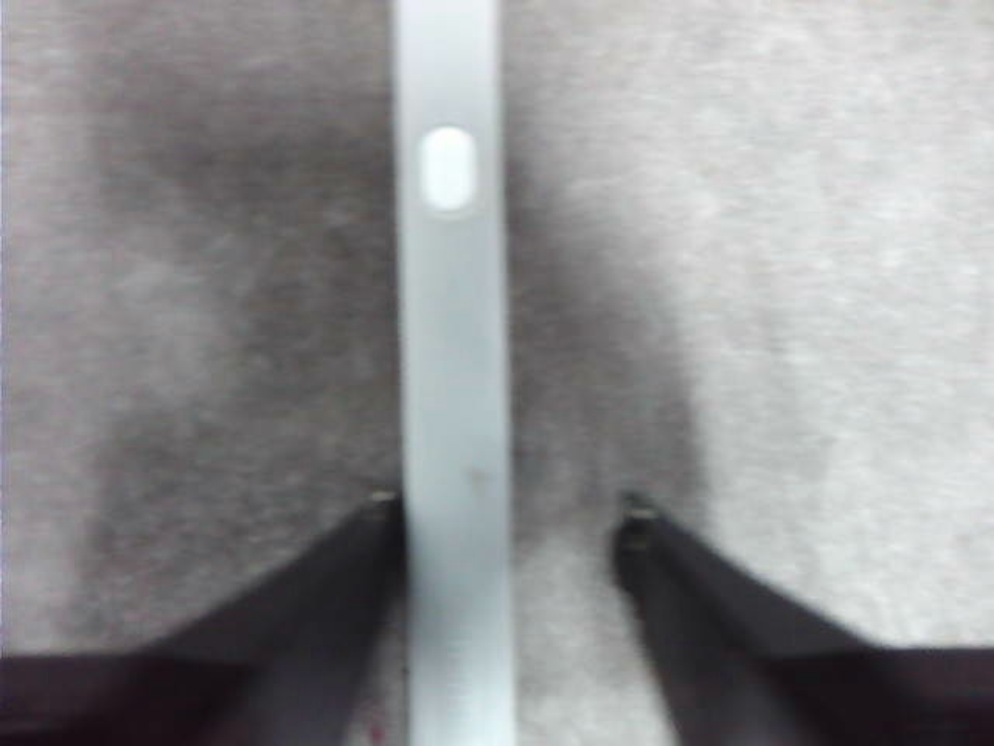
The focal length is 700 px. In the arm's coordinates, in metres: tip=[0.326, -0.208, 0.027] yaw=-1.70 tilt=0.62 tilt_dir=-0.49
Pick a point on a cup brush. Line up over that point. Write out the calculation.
Cup brush: pixel (449, 390)
Where the gripper would land: (512, 543)
Gap right in the image ≈ -0.012 m
Gap up in the image ≈ 0.027 m
Image right, in the arm's axes = (cos(yaw), sin(yaw)) = (cos(-1.70), sin(-1.70)) = (-0.129, -0.992)
Image up, in the arm's axes = (-sin(yaw), cos(yaw)) = (0.992, -0.129)
Move = gap right × image right + gap up × image up = -0.012 × (-0.129, -0.992) + 0.027 × (0.992, -0.129) = (0.028, 0.008) m
New position = tip + move = (0.326, -0.208) + (0.028, 0.008) = (0.354, -0.200) m
Distance to move = √(0.028² + 0.008²) = 0.029 m
Already lined up (within 0.02 m)? 0.029 ≥ 0.02, so no
